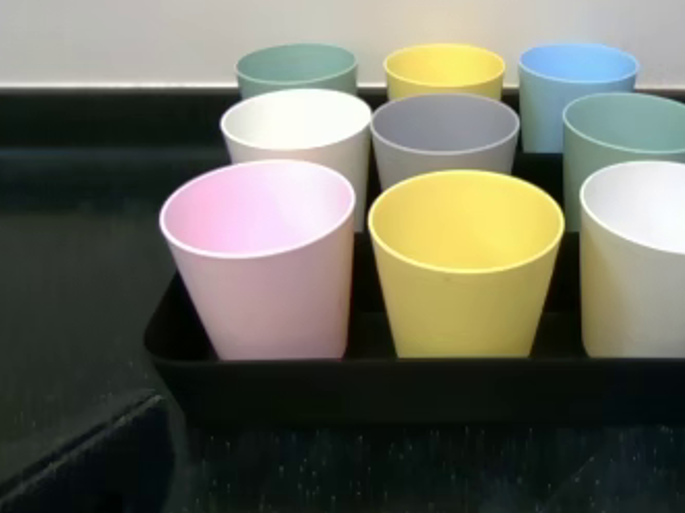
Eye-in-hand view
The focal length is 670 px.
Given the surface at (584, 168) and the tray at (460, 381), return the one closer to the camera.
tray at (460, 381)
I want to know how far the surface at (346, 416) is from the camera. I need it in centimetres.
28.5
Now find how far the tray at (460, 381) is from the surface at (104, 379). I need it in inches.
6.7
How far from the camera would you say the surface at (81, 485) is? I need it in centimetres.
8.4
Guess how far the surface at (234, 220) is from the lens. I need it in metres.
0.296
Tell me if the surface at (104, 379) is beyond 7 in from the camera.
yes
